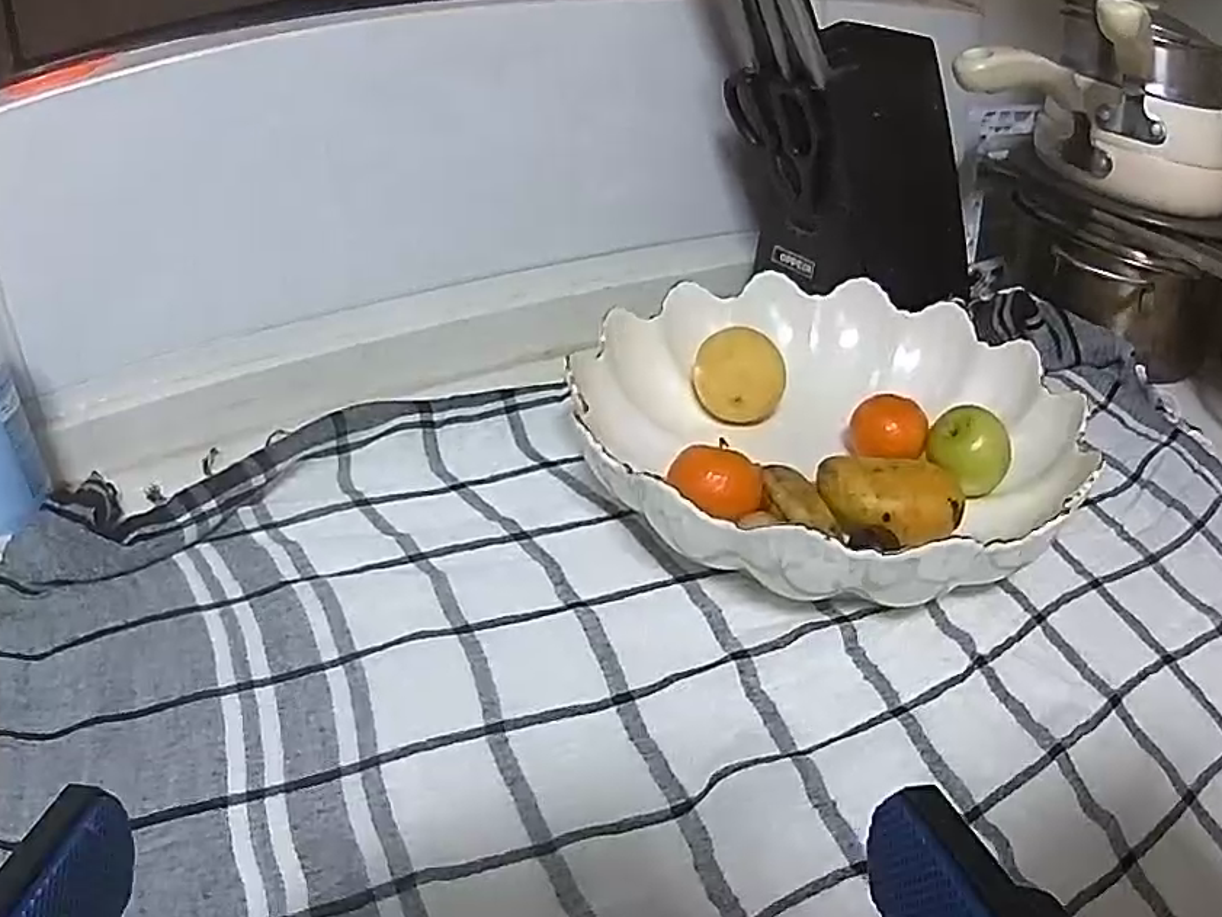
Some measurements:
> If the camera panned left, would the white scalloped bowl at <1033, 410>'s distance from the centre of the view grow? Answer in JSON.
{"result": "yes"}
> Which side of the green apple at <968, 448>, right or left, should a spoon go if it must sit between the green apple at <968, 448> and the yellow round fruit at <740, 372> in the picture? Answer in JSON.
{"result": "left"}
